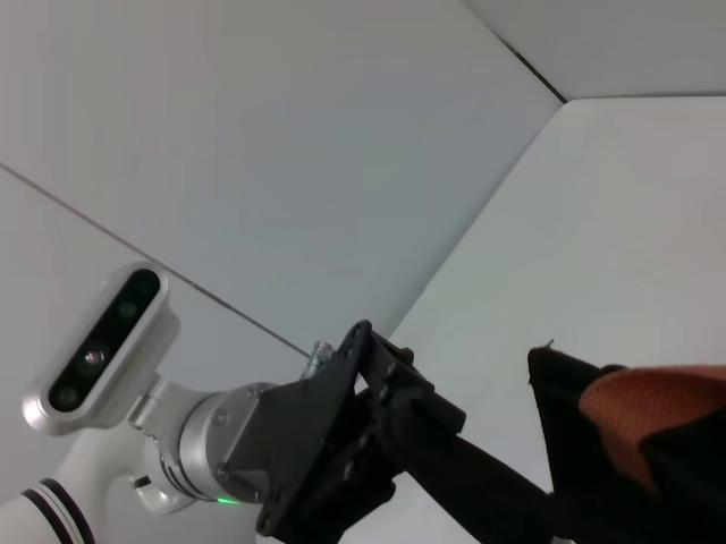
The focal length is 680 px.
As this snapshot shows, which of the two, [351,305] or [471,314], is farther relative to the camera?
[351,305]

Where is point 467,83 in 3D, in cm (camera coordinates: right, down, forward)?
(10.6, -20.8, 75.4)

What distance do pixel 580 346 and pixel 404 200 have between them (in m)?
0.300

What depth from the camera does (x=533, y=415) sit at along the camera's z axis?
0.524 metres

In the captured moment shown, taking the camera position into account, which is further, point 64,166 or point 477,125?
point 477,125

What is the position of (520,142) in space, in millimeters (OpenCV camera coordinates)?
(171, -151, 790)

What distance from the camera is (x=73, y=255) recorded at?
66.7 centimetres

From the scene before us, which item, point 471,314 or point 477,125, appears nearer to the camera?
point 471,314

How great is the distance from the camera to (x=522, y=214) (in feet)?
2.320

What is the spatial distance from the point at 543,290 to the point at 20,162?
48.6 cm

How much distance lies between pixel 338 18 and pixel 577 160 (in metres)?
0.278

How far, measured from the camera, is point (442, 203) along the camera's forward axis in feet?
2.562

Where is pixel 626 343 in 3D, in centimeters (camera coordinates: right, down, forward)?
(18.3, 5.0, 49.3)

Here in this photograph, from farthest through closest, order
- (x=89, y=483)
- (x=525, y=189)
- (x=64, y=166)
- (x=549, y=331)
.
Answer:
(x=525, y=189), (x=64, y=166), (x=549, y=331), (x=89, y=483)

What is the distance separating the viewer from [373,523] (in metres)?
0.613

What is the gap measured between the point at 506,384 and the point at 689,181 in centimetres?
21.5

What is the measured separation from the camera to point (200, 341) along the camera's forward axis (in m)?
0.730

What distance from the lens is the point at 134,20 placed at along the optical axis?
0.634 metres

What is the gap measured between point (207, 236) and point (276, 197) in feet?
0.267

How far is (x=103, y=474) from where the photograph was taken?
0.464 meters

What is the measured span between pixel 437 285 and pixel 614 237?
23.3 cm

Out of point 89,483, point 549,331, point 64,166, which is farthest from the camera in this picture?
point 64,166

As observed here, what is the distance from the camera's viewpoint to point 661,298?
1.615 feet
